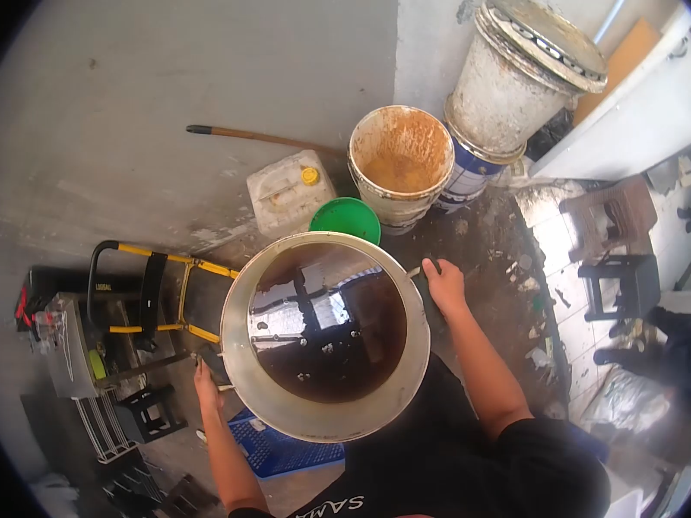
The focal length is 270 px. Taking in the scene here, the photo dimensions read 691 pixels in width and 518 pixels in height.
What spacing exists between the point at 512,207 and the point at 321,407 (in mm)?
1414

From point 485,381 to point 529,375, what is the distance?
1.290 metres

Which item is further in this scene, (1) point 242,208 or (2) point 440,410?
(1) point 242,208

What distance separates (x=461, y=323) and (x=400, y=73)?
688 millimetres

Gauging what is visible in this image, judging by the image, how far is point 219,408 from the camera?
0.477 metres

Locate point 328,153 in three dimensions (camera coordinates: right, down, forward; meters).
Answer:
(-0.070, -0.410, 0.984)

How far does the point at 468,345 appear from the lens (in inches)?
15.50

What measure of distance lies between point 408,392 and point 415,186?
0.740m

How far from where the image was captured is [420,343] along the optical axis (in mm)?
519

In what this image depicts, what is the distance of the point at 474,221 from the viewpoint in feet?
4.362

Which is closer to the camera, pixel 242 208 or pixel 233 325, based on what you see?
pixel 233 325

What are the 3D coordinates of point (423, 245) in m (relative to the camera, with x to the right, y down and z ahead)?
(0.418, -0.070, 1.383)

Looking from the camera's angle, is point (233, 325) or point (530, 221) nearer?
point (233, 325)

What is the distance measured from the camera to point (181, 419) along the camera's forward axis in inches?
52.90

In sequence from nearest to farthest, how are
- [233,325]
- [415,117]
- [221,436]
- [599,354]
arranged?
1. [221,436]
2. [233,325]
3. [415,117]
4. [599,354]

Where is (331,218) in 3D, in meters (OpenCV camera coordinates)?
(-0.040, -0.116, 0.761)

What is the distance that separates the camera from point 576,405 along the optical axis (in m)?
0.968

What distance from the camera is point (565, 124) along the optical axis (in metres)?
0.755

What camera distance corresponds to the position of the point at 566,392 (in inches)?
40.84

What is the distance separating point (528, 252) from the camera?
125.2 cm

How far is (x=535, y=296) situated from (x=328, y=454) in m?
1.438

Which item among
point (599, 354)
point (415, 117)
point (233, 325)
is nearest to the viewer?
point (233, 325)

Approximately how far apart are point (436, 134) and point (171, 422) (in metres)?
2.131
